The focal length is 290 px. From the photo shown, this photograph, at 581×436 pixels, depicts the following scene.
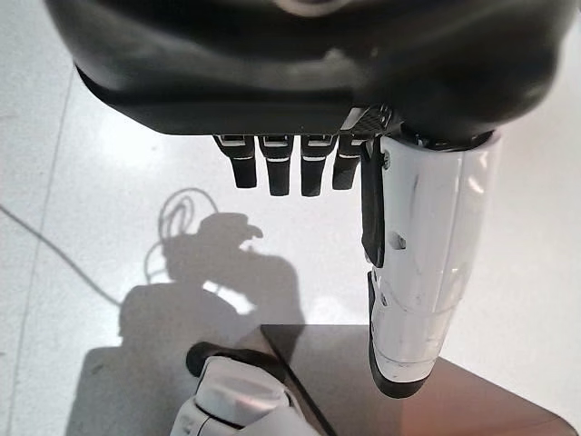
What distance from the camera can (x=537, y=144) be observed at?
91.2 centimetres

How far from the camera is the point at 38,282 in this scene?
0.46 meters

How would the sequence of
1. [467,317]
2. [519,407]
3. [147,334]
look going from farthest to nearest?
[467,317], [147,334], [519,407]

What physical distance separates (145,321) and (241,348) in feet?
0.55

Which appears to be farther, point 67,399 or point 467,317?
point 467,317

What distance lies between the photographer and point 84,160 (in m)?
0.51

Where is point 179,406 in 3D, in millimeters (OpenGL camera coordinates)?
(-195, -317, -482)

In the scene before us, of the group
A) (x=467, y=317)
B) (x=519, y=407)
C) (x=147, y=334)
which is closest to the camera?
(x=519, y=407)

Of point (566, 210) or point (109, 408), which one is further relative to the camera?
point (566, 210)

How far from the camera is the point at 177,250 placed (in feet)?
1.74

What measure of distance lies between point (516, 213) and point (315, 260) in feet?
2.04

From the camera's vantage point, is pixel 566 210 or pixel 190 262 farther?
pixel 566 210

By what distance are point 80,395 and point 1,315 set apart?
0.17 metres

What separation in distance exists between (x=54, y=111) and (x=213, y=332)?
47.2 centimetres

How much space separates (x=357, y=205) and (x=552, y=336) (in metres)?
0.67

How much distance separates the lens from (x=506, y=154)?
858mm

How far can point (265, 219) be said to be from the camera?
59.6 centimetres

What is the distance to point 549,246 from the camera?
0.85 meters

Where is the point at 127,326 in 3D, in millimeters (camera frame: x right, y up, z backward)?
(-280, -186, -484)

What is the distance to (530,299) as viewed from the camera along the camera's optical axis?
0.79m

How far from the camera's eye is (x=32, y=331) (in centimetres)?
44.4

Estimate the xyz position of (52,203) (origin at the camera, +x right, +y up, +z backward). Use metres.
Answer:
(-0.403, 0.017, -0.482)

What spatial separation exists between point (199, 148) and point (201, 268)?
9.14 inches
